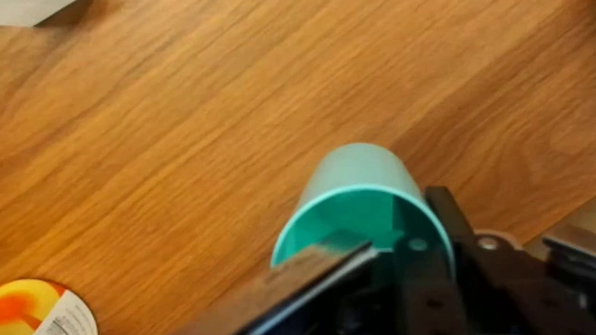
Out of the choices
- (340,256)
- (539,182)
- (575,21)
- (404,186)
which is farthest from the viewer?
(539,182)

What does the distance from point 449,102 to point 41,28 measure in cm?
18.9

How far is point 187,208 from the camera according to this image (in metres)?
0.268

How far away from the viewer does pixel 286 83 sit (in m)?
0.248

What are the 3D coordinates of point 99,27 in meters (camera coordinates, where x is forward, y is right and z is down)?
(0.243, -0.088, -0.063)

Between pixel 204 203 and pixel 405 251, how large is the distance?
160 millimetres

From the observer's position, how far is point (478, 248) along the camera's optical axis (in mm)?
125

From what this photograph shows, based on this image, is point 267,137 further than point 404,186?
Yes

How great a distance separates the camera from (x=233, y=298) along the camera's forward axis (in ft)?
0.346

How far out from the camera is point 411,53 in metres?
0.243

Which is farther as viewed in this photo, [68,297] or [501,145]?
[68,297]

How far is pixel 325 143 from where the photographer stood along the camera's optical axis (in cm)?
25.6

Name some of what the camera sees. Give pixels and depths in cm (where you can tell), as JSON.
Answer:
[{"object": "bench", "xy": [164, 125], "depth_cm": 25.5}, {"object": "blue cup", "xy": [354, 211]}]

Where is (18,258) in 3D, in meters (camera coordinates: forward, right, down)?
(0.277, -0.141, 0.046)

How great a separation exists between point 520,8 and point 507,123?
54 mm

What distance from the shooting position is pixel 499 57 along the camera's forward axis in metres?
0.242

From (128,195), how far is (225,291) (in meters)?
0.070

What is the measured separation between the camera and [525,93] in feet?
0.811
